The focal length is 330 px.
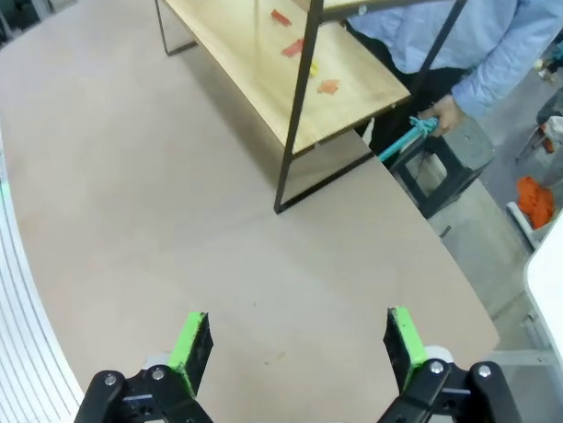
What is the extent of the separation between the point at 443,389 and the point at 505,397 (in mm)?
21

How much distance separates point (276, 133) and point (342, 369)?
32.9 cm

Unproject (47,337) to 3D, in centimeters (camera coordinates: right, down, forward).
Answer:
(-46.1, 24.7, 50.2)

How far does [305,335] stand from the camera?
0.439 metres

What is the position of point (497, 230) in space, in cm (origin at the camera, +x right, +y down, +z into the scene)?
(122.1, 10.6, 159.6)

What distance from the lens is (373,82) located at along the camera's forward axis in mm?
400

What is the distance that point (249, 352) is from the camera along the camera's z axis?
1.386 feet

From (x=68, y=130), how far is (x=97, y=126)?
0.203 feet

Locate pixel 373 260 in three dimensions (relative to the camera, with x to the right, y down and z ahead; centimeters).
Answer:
(14.1, 7.4, 48.8)

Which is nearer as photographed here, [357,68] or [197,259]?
[357,68]

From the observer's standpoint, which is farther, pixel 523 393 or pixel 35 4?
pixel 35 4

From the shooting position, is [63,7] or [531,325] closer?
[531,325]

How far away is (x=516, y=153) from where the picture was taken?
5.906ft

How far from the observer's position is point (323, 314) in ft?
1.482

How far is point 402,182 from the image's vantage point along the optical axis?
1.534 m

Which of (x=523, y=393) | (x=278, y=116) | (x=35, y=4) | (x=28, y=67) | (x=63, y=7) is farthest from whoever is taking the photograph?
(x=63, y=7)

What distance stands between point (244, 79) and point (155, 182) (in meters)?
0.222

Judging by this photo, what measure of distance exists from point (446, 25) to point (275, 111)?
0.736 feet

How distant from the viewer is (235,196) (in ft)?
1.637

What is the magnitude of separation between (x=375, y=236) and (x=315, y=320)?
6.31 inches

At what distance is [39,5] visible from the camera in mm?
1344

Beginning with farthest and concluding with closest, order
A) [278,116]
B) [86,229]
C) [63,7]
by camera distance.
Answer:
[63,7], [86,229], [278,116]

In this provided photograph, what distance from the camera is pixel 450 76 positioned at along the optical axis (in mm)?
643
